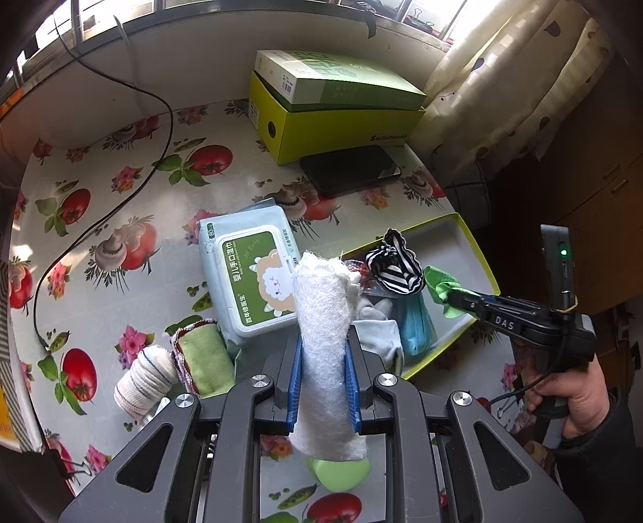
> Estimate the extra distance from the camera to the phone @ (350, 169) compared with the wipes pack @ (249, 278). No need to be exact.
Roughly 153 mm.
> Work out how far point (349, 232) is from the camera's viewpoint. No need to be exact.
I'd estimate 325 mm.
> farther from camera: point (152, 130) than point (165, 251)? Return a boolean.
true
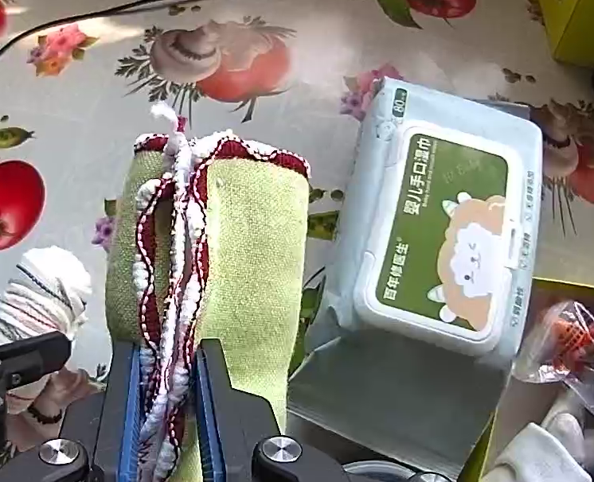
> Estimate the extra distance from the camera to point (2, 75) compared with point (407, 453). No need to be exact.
Roughly 118 mm.
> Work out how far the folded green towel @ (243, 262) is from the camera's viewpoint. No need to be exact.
I'd estimate 125 mm.
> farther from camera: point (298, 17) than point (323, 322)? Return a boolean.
true
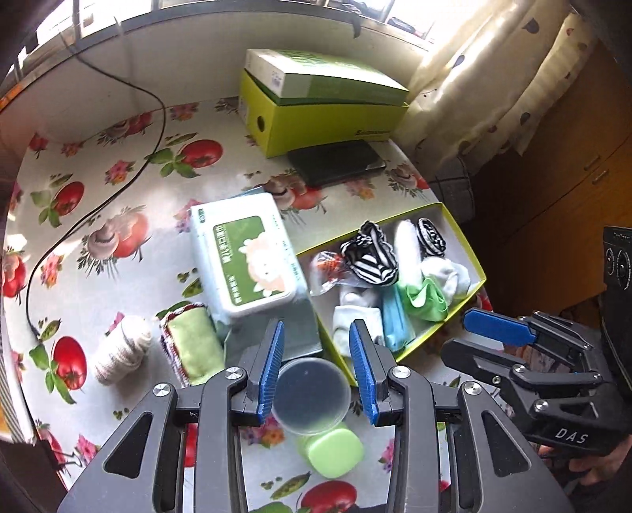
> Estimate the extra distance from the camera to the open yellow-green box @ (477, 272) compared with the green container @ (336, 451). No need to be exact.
Roughly 171 mm.
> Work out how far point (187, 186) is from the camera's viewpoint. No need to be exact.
I'd estimate 288 mm.
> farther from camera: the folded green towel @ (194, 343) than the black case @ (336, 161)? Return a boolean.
false
